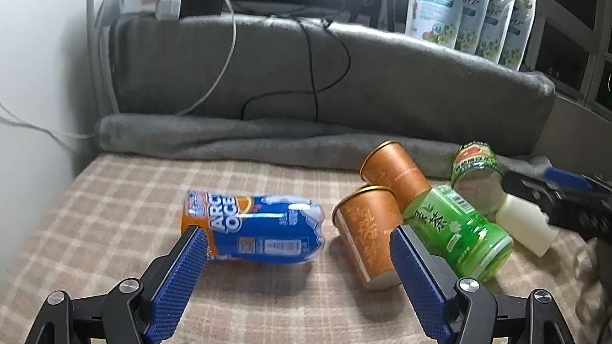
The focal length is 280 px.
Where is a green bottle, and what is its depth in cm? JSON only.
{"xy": [455, 233], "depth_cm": 25.3}
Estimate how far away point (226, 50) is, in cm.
36.8
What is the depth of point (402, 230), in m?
0.11
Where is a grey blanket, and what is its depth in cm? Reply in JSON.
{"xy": [310, 145], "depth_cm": 39.6}
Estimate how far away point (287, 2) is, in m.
1.06
